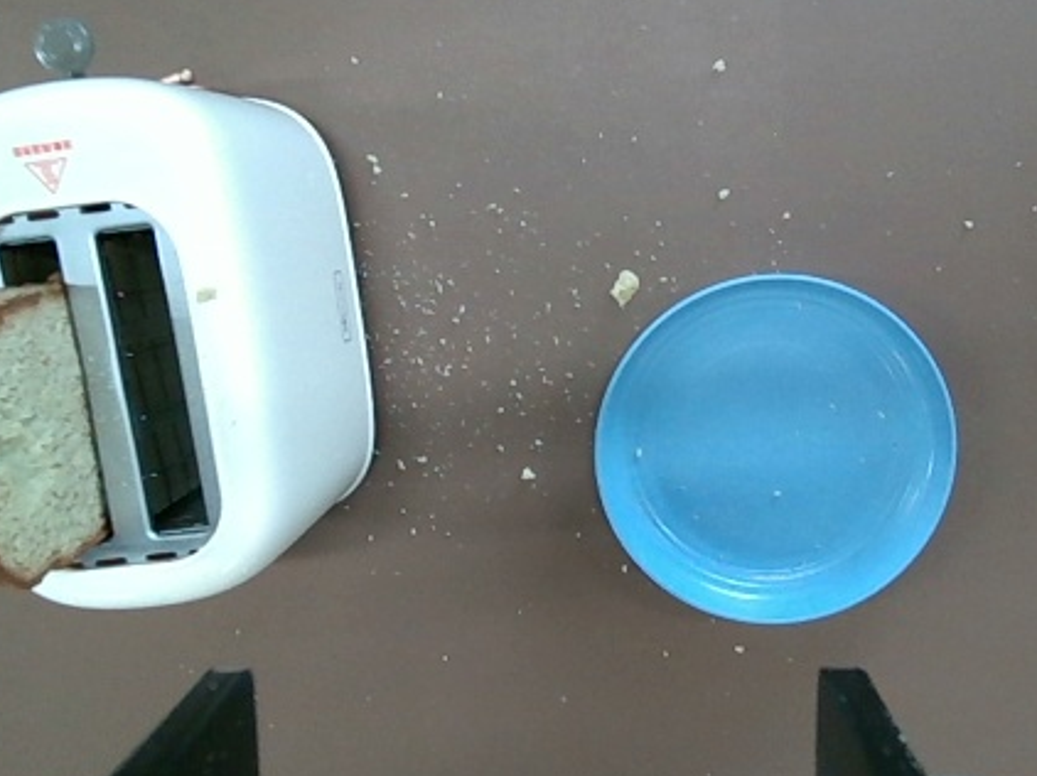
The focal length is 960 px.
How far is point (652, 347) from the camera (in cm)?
52.6
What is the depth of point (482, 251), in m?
0.54
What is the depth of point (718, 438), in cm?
54.3
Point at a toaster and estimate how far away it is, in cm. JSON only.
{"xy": [185, 209], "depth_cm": 37.7}
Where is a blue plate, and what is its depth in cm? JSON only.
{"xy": [775, 453], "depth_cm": 54.4}
